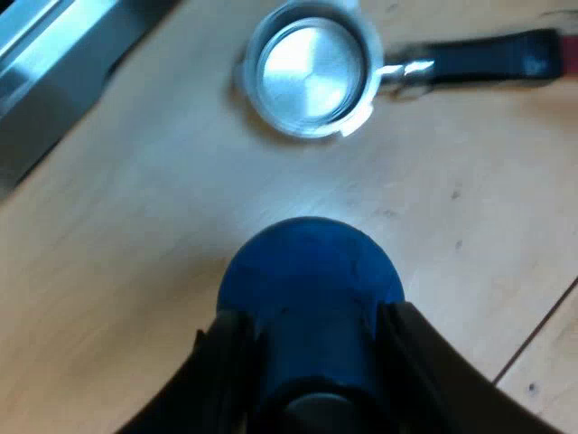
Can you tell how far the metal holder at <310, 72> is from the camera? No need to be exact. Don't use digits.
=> Twenty-seven centimetres.
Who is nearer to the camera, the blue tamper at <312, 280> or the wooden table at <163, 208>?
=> The blue tamper.
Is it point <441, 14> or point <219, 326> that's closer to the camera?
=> Point <219, 326>.
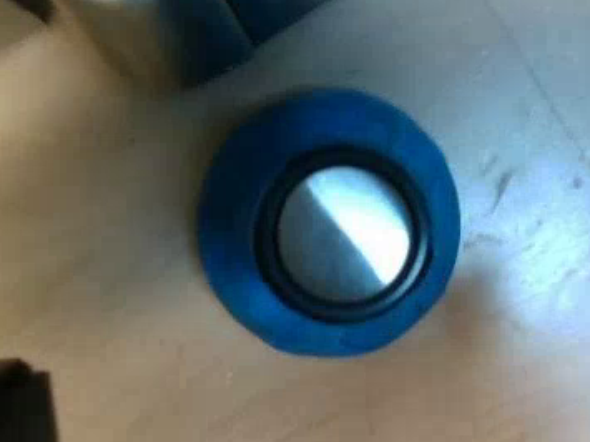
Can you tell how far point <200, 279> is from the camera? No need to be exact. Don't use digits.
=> Twenty centimetres.
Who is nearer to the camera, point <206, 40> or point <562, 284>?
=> Point <206, 40>.
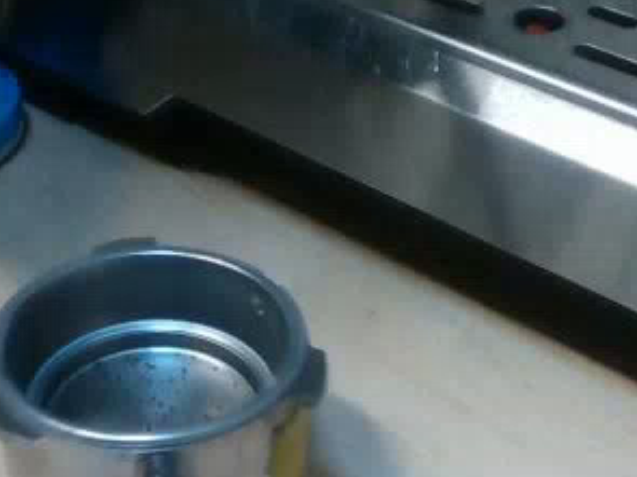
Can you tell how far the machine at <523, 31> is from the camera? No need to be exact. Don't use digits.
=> Twenty-nine centimetres.
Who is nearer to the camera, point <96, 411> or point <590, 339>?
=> Point <96, 411>.
